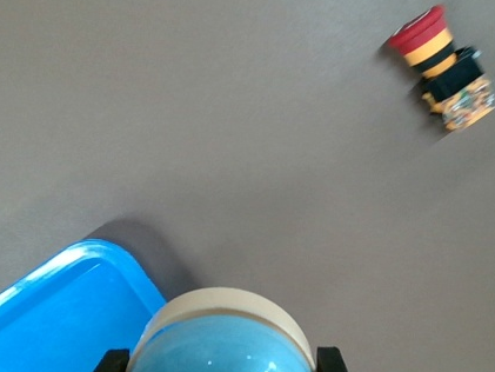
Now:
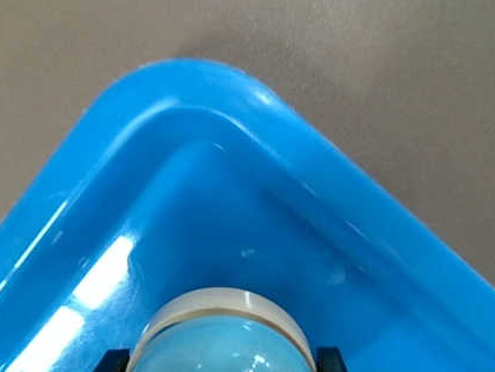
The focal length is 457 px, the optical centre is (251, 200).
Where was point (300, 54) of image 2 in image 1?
[161, 235]
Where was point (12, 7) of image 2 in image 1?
[39, 180]
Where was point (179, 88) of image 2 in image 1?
[98, 251]
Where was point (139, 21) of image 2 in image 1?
[94, 202]
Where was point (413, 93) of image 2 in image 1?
[207, 264]
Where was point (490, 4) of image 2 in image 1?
[246, 236]
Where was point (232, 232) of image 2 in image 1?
[113, 303]
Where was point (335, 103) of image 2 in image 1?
[172, 259]
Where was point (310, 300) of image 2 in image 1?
hidden
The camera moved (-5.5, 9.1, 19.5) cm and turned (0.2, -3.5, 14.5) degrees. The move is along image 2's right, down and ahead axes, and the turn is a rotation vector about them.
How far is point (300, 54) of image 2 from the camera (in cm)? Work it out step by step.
Match in image 1: (161, 235)
Lens distortion: small
Corrected for the turn = (161, 235) rotated by (-0.2, 3.5, -14.5) degrees = (201, 254)
Parallax in y = 254 - 54 = 200 px
Pixels from centre = 254 - 200 = 54 px
Depth = (focal length * move down - pixels from centre * move ahead) / parallax = (457 * 9.1 - 54 * 19.5) / 200 = (4158.7 - 1053) / 200 = 3105.7 / 200 = 15.5 cm
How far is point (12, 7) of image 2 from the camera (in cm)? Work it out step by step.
Match in image 1: (39, 180)
Lens distortion: small
Corrected for the turn = (39, 180) rotated by (-0.2, 3.5, -14.5) degrees = (74, 231)
Parallax in y = 231 - 7 = 224 px
Pixels from centre = 231 - 200 = 31 px
Depth = (focal length * move down - pixels from centre * move ahead) / parallax = (457 * 9.1 - 31 * 19.5) / 224 = (4158.7 - 604.5) / 224 = 3554.2 / 224 = 15.9 cm
